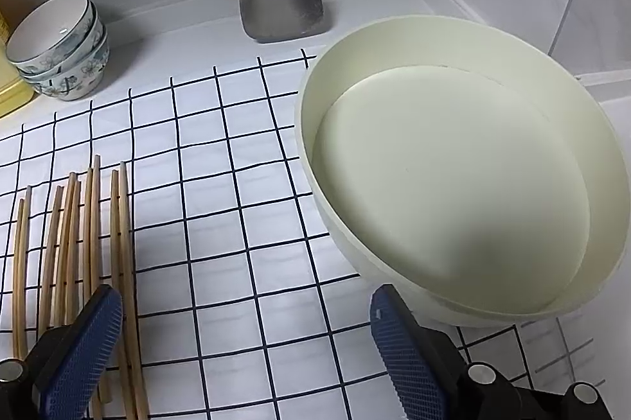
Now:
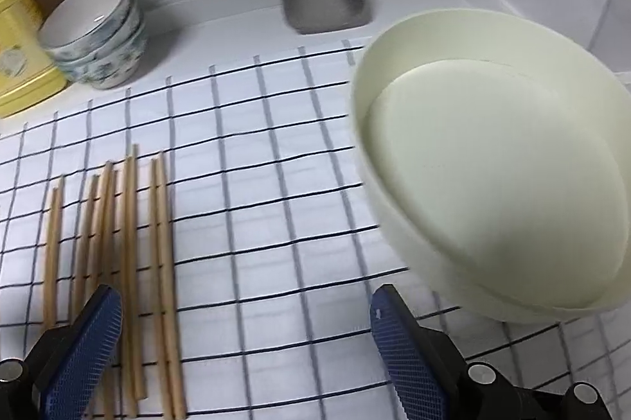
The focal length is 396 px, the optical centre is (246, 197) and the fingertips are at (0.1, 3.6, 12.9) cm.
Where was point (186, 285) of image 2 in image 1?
[146, 292]
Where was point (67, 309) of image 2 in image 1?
[35, 317]
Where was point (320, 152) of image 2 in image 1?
[274, 161]
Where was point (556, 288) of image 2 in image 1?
[512, 291]
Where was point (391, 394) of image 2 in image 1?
[346, 395]
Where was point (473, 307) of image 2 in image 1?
[424, 313]
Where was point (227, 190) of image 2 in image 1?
[184, 200]
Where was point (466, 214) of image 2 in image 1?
[421, 220]
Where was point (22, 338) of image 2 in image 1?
out of view
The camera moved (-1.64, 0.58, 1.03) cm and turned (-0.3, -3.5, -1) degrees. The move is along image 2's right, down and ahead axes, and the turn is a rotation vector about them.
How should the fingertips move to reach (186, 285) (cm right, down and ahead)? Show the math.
Match in image 1: (146, 292)
Lens distortion: too large to triangulate
Depth ≈ 29.5 cm
Right of the camera ≈ -4.6 cm
Down from the camera ≈ 6.7 cm
Offset = (right, down, depth) − fingertips = (-4.6, 6.7, 29.5) − (0.1, 3.6, 12.9) = (-4.7, 3.1, 16.6) cm
Would closing now pinch that exact spot? no
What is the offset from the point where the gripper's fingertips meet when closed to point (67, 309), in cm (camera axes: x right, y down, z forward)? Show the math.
Match in image 1: (35, 317)
Lens distortion: too large to triangulate
Depth ≈ 29.8 cm
Right of the camera ≈ -14.9 cm
Down from the camera ≈ 9.3 cm
Offset = (right, down, depth) − fingertips = (-14.9, 9.3, 29.8) − (0.1, 3.6, 12.9) = (-15.0, 5.7, 16.9) cm
Would closing now pinch that exact spot? no
